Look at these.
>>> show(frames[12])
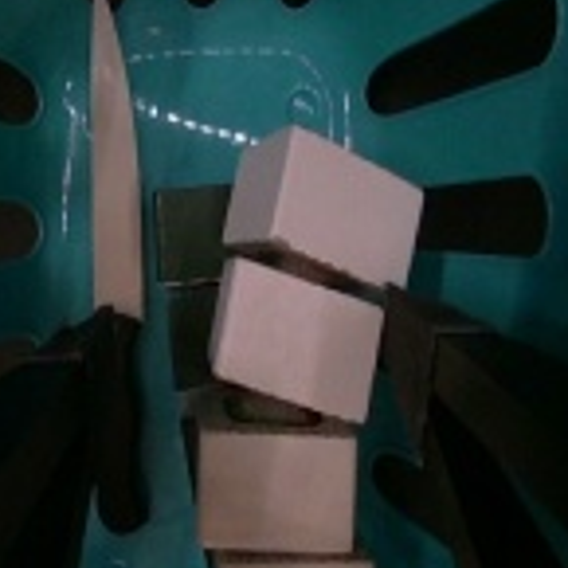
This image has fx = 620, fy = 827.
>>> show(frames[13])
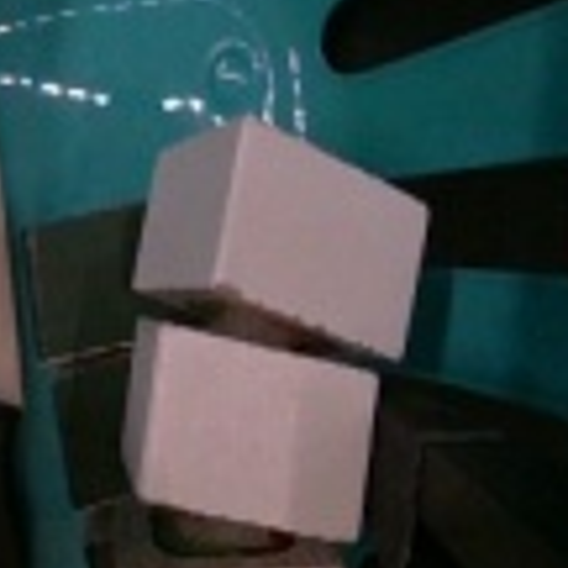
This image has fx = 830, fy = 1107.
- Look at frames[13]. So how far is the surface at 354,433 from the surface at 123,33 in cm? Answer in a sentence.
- The actual distance between the surface at 354,433 and the surface at 123,33 is close to 8.8 centimetres.
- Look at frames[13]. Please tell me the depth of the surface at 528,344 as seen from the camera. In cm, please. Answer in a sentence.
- Seen from the camera, the surface at 528,344 lies at a depth of 14.9 centimetres.
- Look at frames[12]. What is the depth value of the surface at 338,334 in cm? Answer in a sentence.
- Relative to the camera, the surface at 338,334 sits at a depth of 14.0 centimetres.
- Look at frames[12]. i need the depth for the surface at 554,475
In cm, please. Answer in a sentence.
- Relative to the camera, the surface at 554,475 sits at a depth of 8.8 centimetres.
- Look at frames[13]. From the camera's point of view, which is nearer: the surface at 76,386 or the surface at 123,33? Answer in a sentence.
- Of the surface at 76,386 and the surface at 123,33, the camera is closer to the surface at 76,386.
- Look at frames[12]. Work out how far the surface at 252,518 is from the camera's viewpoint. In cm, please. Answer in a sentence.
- The camera's distance to the surface at 252,518 comes out to 13.6 centimetres.
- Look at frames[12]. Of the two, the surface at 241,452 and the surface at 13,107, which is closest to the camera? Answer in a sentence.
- Measured from the camera, the closer of the surface at 241,452 and the surface at 13,107 is the surface at 241,452.
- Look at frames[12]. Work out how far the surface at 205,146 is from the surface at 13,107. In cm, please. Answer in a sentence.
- The segment joining the surface at 205,146 and the surface at 13,107 has a length of 5.9 centimetres.
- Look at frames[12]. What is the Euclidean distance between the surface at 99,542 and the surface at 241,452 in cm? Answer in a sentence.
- The Euclidean distance from the surface at 99,542 to the surface at 241,452 measures 9.4 centimetres.
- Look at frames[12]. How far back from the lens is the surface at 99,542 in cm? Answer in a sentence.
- From where the picture was taken, the surface at 99,542 is about 20.3 centimetres away.
